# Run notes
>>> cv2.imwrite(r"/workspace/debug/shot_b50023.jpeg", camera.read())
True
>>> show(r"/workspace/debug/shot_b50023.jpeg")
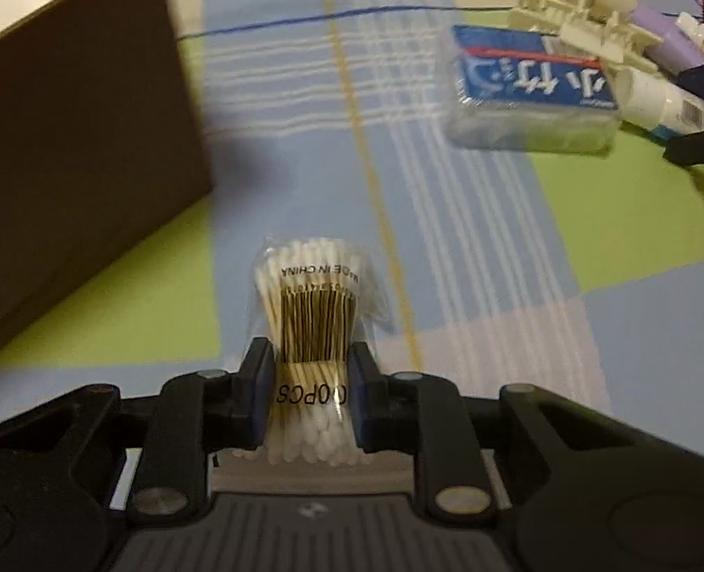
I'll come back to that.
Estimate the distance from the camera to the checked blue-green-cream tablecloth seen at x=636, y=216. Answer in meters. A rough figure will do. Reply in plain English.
The depth is 0.22m.
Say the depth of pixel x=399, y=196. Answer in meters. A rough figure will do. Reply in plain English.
It's 0.21m away.
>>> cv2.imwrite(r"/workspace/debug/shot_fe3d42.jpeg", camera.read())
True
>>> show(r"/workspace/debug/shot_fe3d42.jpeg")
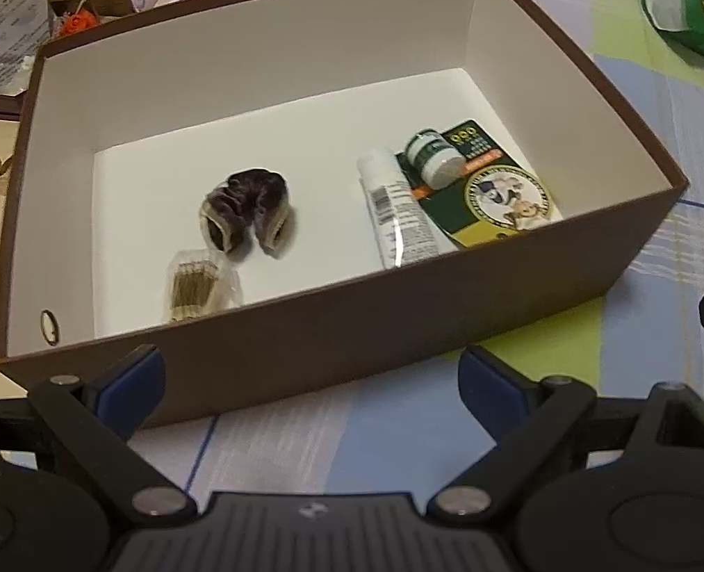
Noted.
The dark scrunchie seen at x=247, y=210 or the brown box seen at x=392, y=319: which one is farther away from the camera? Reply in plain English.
Probably the dark scrunchie.
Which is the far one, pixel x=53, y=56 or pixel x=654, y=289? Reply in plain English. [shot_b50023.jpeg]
It would be pixel x=654, y=289.
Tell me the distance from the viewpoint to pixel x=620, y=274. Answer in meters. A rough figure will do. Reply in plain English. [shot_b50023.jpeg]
Approximately 0.21m.
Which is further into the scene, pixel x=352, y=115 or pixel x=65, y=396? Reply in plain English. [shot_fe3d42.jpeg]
Pixel x=352, y=115 is the more distant one.
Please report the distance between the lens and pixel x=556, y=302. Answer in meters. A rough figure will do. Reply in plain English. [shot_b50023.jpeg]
0.20m from the camera.
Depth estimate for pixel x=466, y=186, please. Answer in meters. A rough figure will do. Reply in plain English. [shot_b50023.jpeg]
Somewhere near 0.22m.
